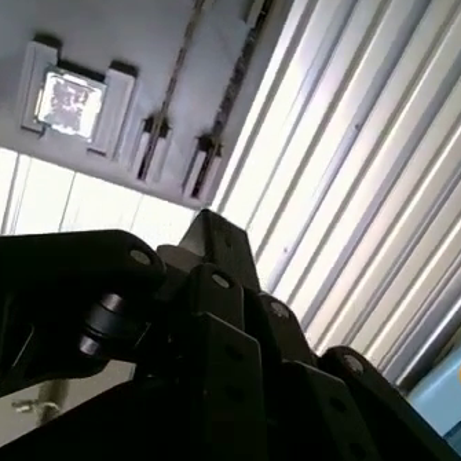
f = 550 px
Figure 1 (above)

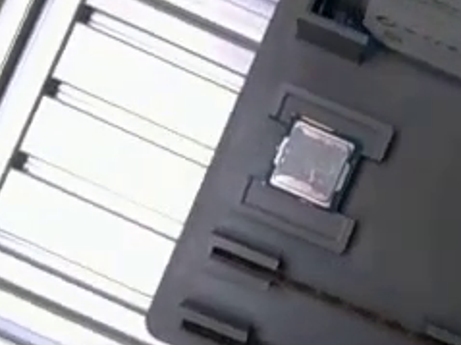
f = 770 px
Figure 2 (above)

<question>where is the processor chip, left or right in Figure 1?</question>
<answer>left</answer>
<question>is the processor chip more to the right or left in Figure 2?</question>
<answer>right</answer>
